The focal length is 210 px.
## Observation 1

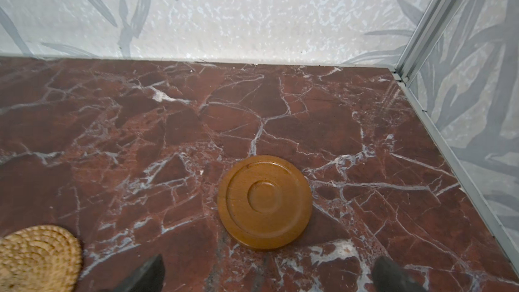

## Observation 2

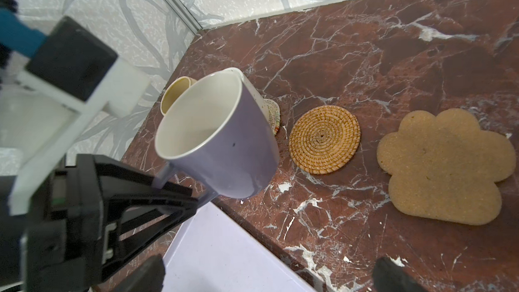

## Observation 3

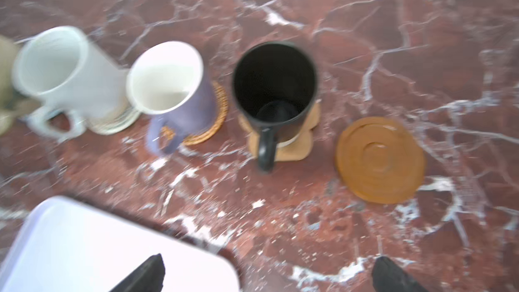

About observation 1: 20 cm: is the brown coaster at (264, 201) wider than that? no
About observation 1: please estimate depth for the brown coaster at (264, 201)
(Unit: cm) The depth is 24.4 cm.
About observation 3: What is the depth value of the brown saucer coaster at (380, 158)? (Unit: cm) Close to 27.4 cm.
